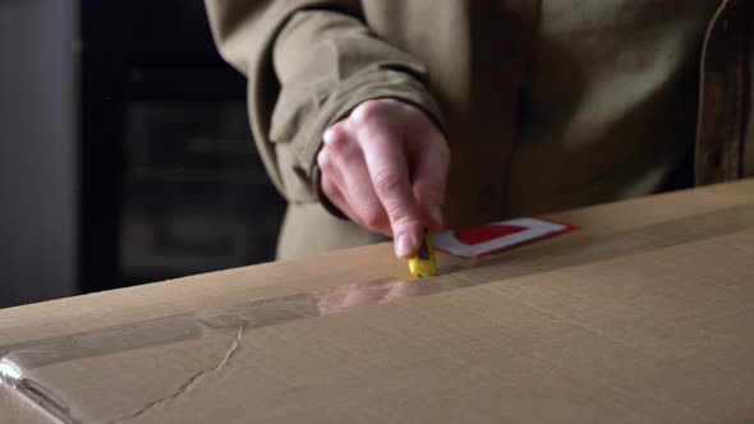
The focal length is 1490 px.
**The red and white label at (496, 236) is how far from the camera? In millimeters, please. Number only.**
966

